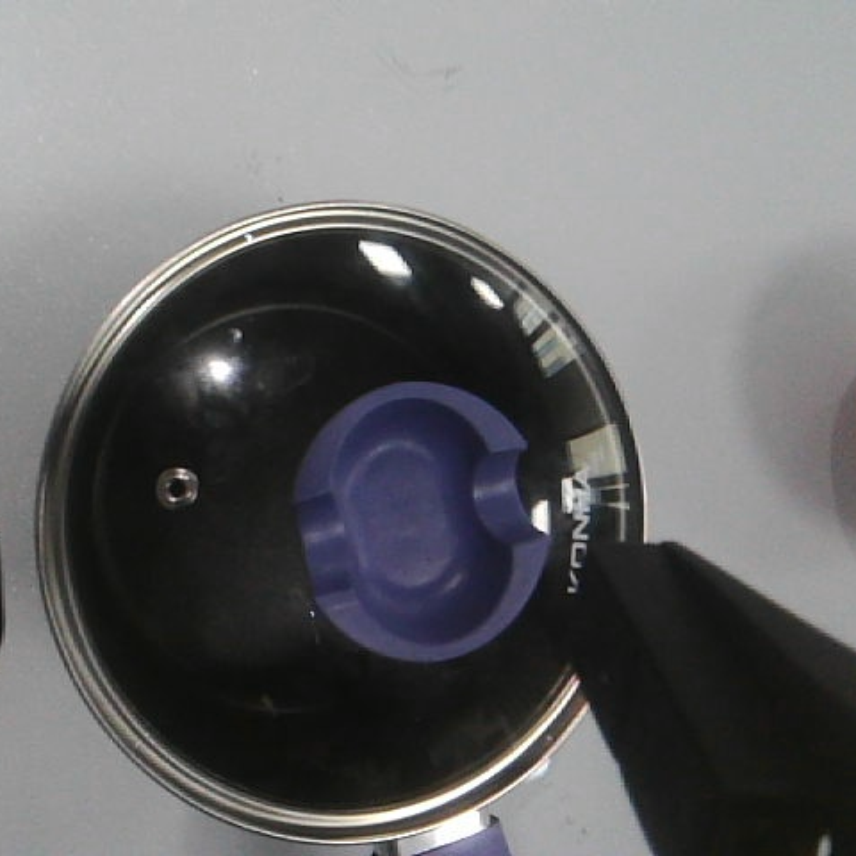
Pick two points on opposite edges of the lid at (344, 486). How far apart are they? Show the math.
Real size ≈ 16.8 cm
Edge pixels: (231, 819), (435, 220)
Size in pixels = sqrt((435 - 231)^2 + (819 - 220)^2) = 633 px
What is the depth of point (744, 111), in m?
0.382
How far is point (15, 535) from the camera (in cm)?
29.9
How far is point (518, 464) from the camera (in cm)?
19.8
